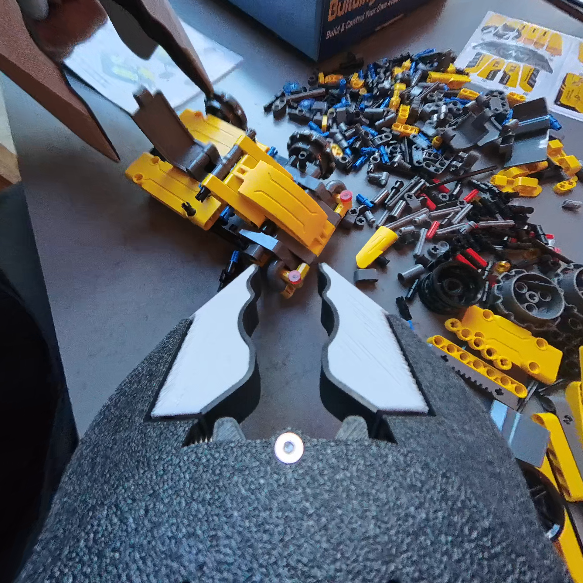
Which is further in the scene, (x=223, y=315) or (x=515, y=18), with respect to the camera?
(x=515, y=18)

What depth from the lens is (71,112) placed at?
13.1cm

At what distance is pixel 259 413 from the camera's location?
5.61 inches

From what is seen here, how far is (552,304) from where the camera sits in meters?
0.152

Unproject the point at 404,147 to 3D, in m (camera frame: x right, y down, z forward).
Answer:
(0.095, -0.121, 0.204)

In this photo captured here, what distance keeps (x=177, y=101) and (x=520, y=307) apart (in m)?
0.323

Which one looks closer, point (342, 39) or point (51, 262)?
point (51, 262)

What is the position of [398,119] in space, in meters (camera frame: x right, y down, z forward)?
(0.092, -0.148, 0.211)

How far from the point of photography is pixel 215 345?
82mm

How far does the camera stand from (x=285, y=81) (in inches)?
9.54

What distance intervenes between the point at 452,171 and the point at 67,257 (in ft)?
1.003

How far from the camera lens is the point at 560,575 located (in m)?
0.040

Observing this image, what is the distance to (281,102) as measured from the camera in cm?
22.5

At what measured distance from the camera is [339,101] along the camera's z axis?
0.230 m

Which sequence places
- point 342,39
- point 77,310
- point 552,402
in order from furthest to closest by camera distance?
point 342,39, point 77,310, point 552,402

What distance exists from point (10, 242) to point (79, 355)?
0.703 ft

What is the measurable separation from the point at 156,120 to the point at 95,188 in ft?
0.322

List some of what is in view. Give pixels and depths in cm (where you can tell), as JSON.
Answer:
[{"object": "dark blue box", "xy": [331, 28], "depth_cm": 22.1}, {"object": "printed booklet", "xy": [151, 59]}, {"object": "sticker sheet", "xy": [517, 56], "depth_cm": 25.0}]
